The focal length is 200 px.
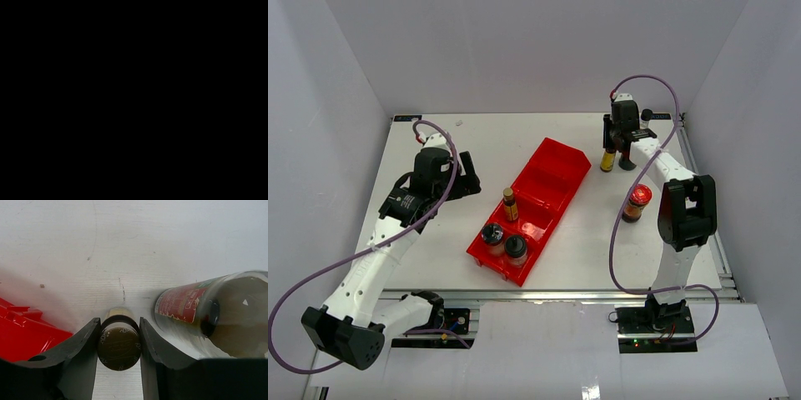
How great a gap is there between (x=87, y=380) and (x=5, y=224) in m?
0.261

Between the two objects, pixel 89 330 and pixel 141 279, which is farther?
pixel 141 279

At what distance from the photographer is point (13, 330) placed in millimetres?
255

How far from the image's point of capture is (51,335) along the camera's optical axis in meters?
0.216

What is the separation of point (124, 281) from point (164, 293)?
0.064 m

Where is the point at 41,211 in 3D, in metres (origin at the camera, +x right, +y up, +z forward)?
(-0.128, 0.122, 0.264)

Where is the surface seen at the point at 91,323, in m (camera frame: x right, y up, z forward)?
(-0.028, -0.016, 0.131)

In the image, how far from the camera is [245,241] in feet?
0.966

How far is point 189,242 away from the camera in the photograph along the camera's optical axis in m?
0.285

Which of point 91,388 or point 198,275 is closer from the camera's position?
point 91,388

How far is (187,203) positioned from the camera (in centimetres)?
28.6

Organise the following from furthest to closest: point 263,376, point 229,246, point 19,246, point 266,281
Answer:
point 229,246 > point 19,246 > point 266,281 > point 263,376

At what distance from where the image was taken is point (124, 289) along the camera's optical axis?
275 millimetres

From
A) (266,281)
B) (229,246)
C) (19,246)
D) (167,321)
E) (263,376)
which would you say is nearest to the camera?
(263,376)

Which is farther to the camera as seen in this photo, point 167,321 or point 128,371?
point 128,371

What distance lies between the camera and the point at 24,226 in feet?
0.857

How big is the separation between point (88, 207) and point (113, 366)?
232mm

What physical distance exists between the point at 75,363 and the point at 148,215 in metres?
0.253

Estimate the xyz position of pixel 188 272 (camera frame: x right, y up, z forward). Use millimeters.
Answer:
(78, 40, 284)

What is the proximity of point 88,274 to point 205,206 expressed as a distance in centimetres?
19.7

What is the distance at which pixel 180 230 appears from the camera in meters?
0.284

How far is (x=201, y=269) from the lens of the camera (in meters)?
0.286

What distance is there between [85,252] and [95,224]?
42 millimetres
